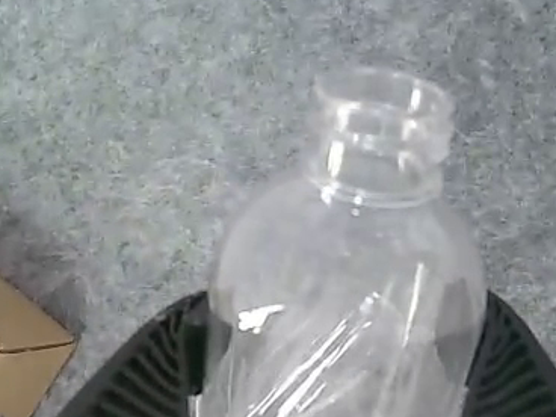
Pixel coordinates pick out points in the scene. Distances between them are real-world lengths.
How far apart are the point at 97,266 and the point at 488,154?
0.622 ft

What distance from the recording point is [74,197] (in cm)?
34.4

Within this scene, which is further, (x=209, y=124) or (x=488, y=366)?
(x=209, y=124)

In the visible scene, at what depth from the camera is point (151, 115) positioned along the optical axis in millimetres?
333

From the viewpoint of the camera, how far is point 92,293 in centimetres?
33.7

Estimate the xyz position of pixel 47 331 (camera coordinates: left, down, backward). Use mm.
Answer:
(102, 55, -321)

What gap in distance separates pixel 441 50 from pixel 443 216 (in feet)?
0.24

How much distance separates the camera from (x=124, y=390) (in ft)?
0.34

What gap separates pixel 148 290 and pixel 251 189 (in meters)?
0.07

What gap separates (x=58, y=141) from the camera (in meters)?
0.35

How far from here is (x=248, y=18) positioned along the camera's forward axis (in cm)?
31.9

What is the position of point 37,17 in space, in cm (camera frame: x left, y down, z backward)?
(12.0, -9.6, -35.9)

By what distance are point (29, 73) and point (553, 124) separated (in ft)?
0.84

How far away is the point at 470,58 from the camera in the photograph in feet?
0.93

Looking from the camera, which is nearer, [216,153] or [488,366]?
[488,366]

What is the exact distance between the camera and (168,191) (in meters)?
0.33

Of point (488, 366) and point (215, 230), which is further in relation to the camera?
point (215, 230)
